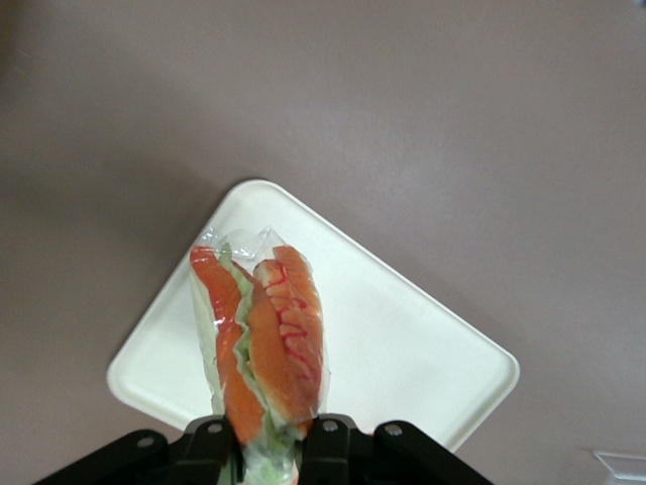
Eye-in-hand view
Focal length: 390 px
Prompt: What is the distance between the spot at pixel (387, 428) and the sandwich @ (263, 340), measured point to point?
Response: Straight line: 5.5 centimetres.

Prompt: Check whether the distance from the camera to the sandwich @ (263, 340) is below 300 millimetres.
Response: Yes

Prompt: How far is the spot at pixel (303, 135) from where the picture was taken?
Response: I'd estimate 35.3 centimetres.

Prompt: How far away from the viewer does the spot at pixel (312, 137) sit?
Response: It's about 35.4 centimetres away.

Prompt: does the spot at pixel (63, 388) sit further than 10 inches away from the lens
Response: Yes

